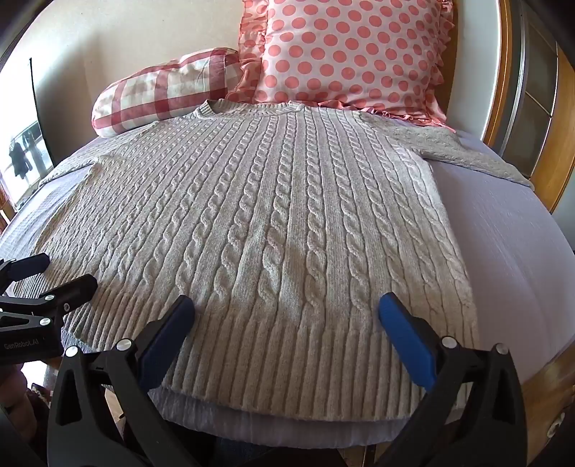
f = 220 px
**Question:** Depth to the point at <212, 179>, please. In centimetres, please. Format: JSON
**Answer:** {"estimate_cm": 19.8}

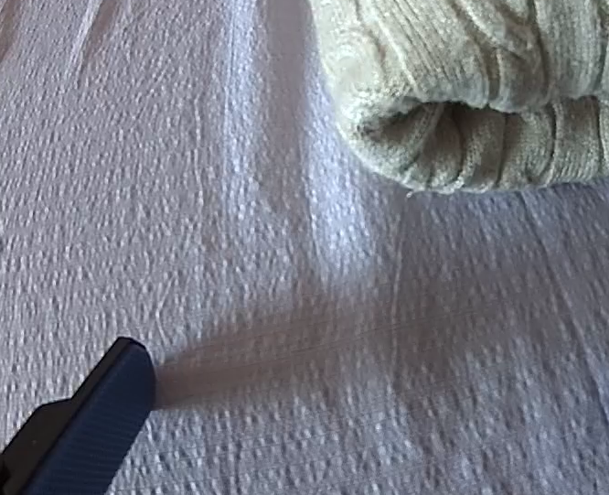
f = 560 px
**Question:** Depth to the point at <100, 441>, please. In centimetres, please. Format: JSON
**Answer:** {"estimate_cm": 9.1}

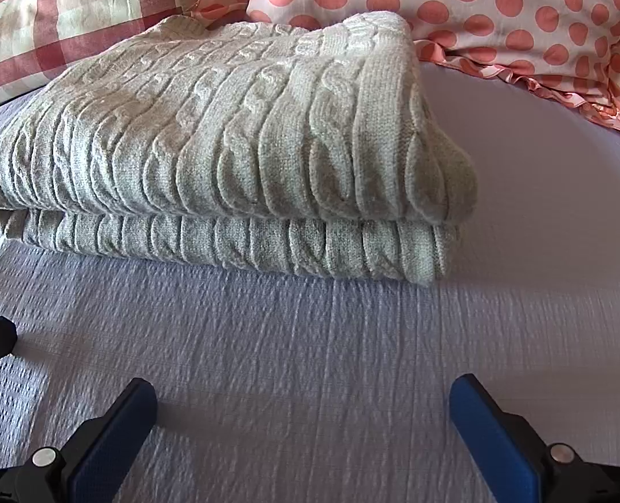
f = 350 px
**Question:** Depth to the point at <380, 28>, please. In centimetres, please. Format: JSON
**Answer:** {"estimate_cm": 14.1}

